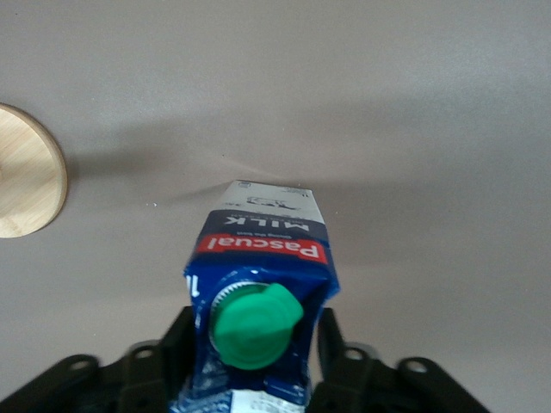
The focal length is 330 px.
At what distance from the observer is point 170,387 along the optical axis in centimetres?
12.1

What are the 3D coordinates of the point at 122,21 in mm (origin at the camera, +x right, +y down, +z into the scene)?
(-130, -158, 277)

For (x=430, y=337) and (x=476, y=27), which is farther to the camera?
(x=430, y=337)

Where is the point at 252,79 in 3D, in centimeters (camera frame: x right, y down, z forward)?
(-2.2, -11.3, 28.9)

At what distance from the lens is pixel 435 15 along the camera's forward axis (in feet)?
0.91

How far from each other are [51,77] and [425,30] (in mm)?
324

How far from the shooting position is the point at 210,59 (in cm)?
28.5

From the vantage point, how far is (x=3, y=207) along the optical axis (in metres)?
0.31

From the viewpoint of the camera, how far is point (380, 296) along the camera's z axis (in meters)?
0.34

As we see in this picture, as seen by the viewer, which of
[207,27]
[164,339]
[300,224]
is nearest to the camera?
[164,339]

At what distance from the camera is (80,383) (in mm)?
100

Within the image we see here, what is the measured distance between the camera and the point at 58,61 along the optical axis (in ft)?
0.93

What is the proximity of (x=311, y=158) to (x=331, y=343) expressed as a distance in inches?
8.11

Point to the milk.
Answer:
(263, 232)

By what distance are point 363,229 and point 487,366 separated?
0.717 feet

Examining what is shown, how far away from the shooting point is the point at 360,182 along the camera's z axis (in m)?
0.31

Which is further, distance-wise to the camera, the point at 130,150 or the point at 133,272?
the point at 133,272

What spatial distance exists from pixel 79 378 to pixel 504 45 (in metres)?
0.36
